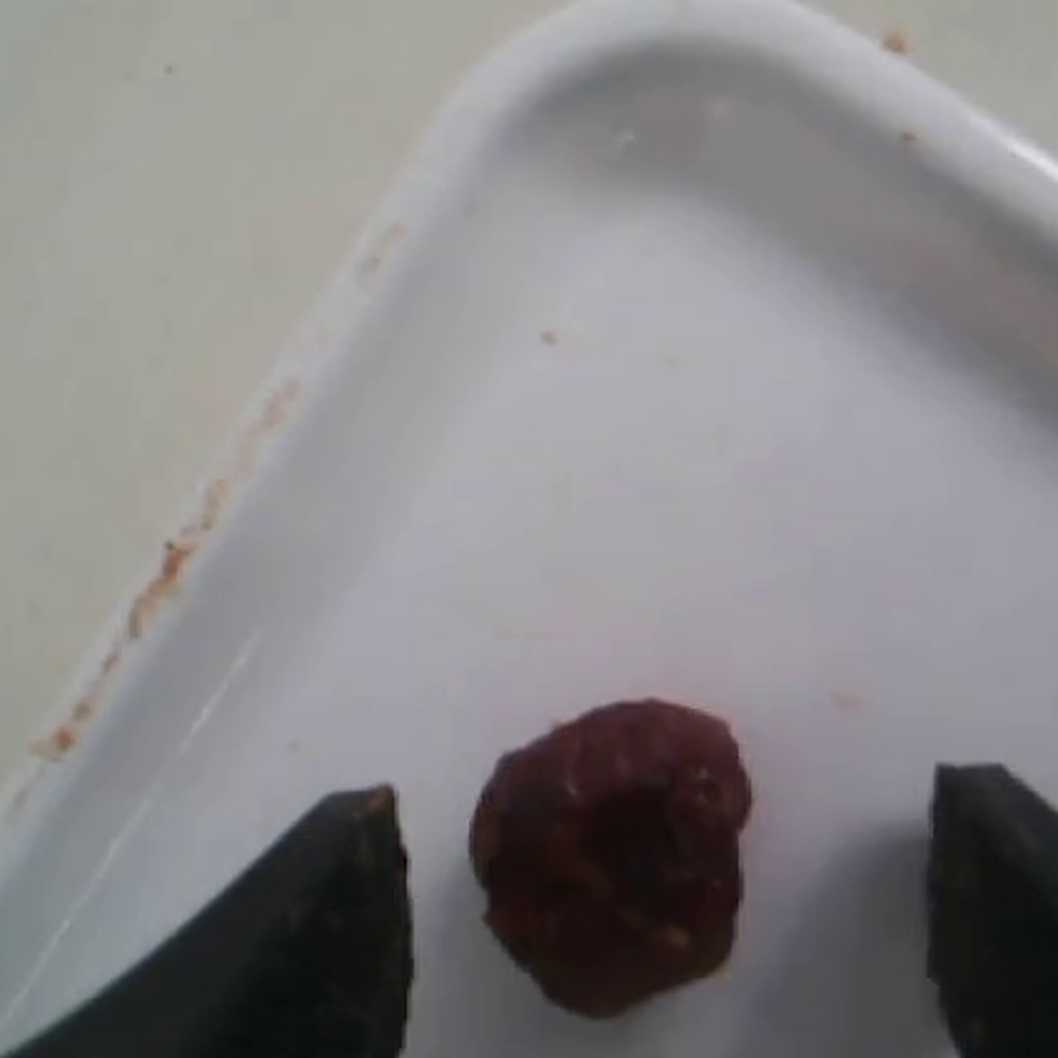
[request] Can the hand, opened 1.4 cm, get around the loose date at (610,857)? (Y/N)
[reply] N
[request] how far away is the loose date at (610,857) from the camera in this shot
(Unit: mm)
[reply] Depth: 116 mm.
